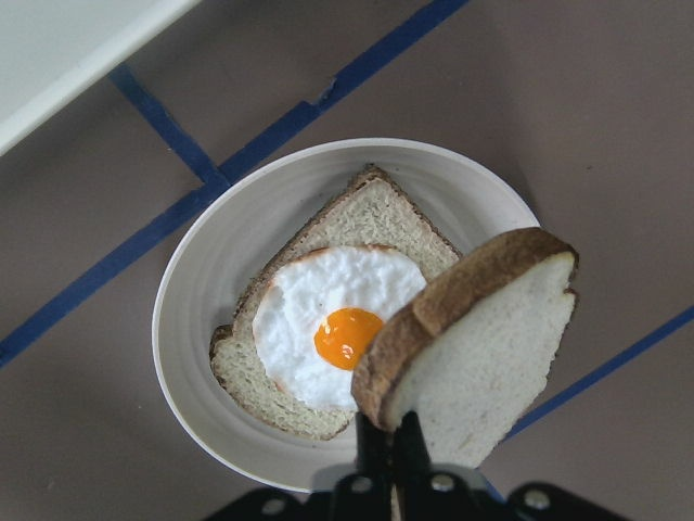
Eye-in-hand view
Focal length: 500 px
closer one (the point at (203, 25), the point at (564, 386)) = point at (203, 25)
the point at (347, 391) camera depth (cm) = 25.7
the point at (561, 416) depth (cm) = 32.7
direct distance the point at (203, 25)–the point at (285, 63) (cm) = 3.6
